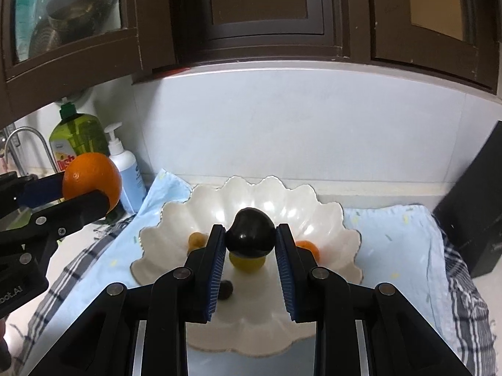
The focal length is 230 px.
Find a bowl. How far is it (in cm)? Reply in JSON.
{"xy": [331, 232], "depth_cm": 29.0}
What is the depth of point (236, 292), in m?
0.262
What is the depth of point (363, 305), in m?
0.064
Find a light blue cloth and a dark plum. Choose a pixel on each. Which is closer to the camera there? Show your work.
Light blue cloth: pixel (401, 247), depth: about 28.4 cm
Dark plum: pixel (251, 238), depth: about 11.4 cm
Compare the depths: 11.4 < 28.4
Closer: dark plum
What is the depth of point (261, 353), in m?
0.142
